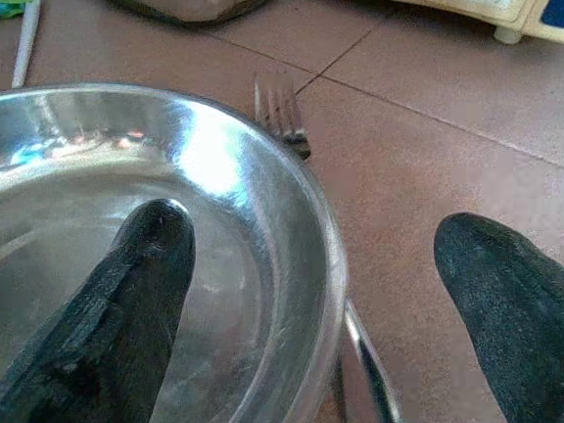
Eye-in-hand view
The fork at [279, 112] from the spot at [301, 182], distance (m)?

~0.096 m

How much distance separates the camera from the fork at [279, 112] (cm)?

Roughly 22.0 cm.

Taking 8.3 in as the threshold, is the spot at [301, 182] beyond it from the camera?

no

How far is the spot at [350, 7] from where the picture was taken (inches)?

The spot at [350, 7] sits about 12.6 in away.

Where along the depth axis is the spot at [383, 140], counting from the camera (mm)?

I'd estimate 211 mm.

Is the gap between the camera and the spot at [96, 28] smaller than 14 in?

yes

